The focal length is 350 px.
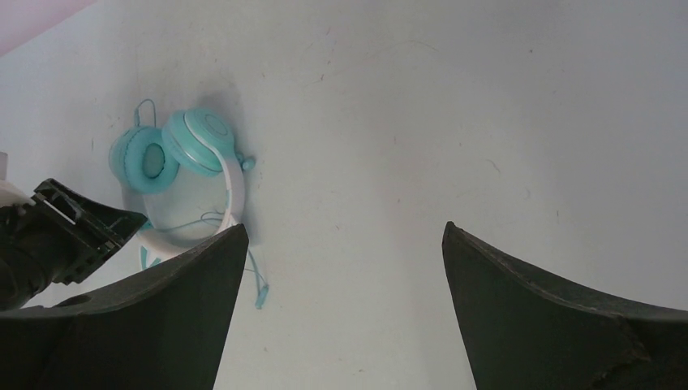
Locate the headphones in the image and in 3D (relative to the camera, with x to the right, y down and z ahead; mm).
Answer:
(199, 142), at (-171, -60, 402)

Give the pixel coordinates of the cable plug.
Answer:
[260, 296]

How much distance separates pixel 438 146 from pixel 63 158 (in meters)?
0.621

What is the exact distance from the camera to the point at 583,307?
67 mm

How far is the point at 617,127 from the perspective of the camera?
31.8cm

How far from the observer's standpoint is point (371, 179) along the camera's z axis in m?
0.392

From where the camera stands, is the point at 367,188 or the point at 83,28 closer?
the point at 367,188

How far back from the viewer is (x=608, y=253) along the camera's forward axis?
12.08 inches

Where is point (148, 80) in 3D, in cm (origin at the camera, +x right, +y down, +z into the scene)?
(-30.9, -17.8, 54.1)

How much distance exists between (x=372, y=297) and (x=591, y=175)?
0.792 ft

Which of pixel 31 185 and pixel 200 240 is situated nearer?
pixel 200 240

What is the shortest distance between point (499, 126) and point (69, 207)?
45.3 centimetres

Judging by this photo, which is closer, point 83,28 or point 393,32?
point 393,32

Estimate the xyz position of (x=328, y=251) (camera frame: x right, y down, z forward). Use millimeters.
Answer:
(-21, 64, 398)

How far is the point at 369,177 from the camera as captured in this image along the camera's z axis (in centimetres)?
39.3

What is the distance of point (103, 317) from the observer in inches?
2.41

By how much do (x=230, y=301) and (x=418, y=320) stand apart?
26.9 centimetres

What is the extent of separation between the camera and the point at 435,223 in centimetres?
36.2

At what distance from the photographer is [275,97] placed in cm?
45.2
